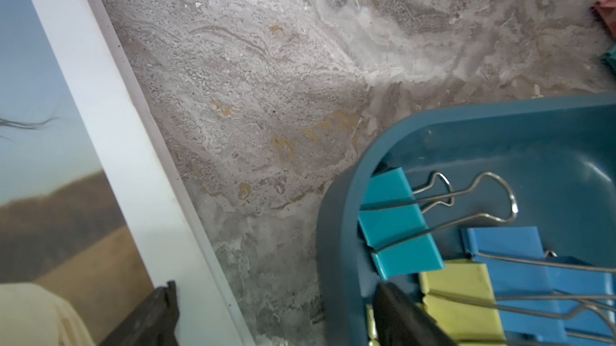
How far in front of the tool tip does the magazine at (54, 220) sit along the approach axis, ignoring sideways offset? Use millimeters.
8mm
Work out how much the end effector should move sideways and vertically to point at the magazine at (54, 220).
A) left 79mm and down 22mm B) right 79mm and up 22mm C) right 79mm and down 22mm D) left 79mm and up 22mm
D
